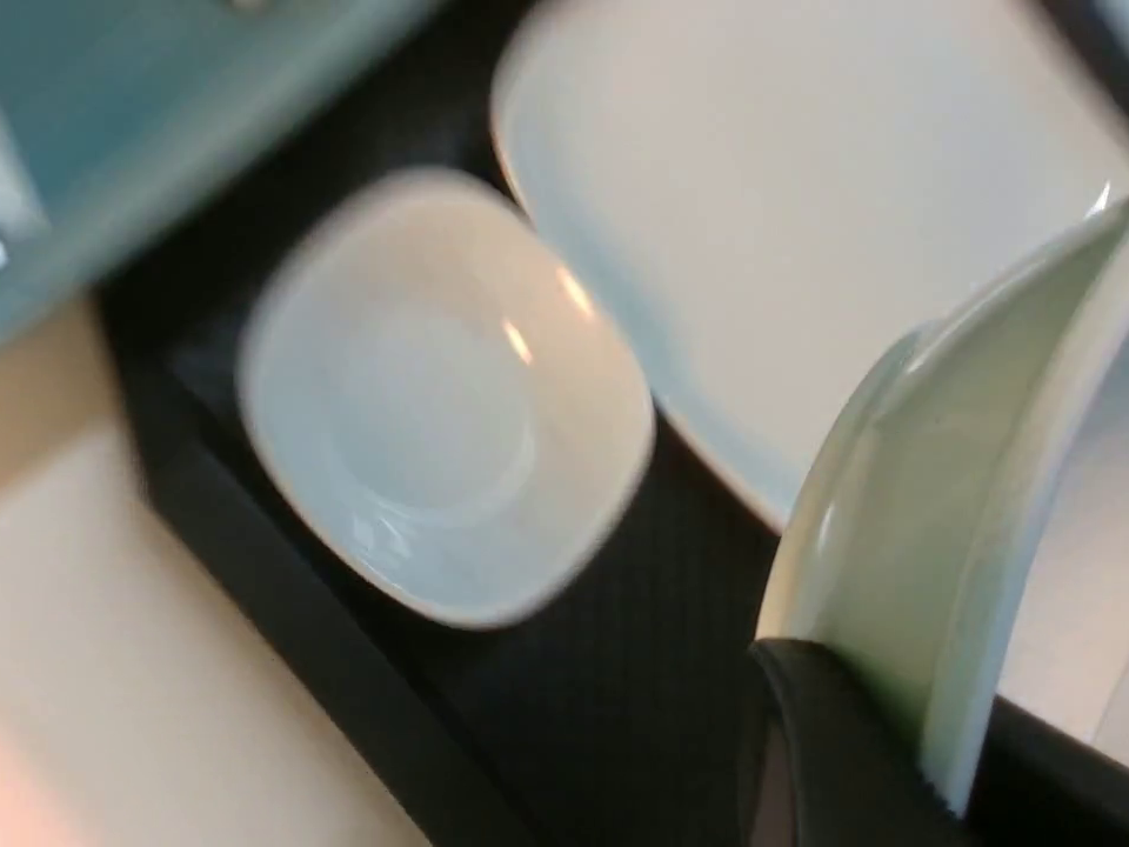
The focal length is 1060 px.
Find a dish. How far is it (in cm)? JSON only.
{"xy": [446, 404], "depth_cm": 36.2}
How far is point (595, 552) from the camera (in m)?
0.363
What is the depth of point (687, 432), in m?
0.386
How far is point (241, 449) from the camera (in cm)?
33.4
